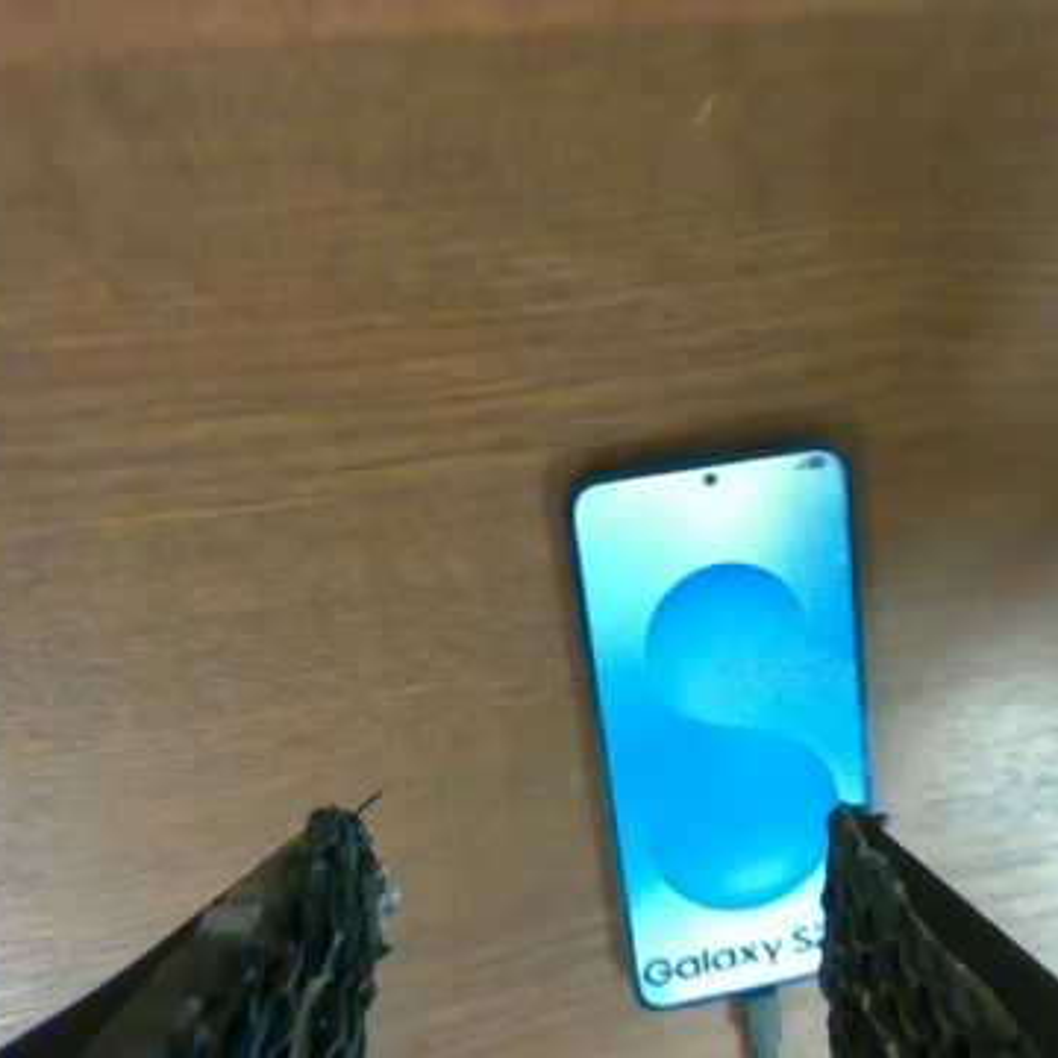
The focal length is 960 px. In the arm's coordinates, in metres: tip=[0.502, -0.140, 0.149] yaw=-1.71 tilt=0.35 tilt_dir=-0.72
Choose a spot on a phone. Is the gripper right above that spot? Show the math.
Phone: at (712, 539)
Spot straight below the gripper: (498, 561)
Gap right in the image ≈ 0.055 m
Gap up in the image ≈ 0.007 m
Image right, in the arm's axes = (cos(yaw), sin(yaw)) = (cos(-1.71), sin(-1.71)) = (-0.139, -0.990)
Image up, in the arm's axes = (-sin(yaw), cos(yaw)) = (0.990, -0.139)
Move = gap right · image right + gap up · image up = 0.055 · (-0.139, -0.990) + 0.007 · (0.990, -0.139) = (-0.001, -0.055) m
Target = tip + move = (0.502, -0.140) + (-0.001, -0.055) = (0.501, -0.195) m
Distance to move = √((-0.001)² + (-0.055)²) = 0.055 m
Lined up (within 0.02 m)? 0.055 ≥ 0.02, so no
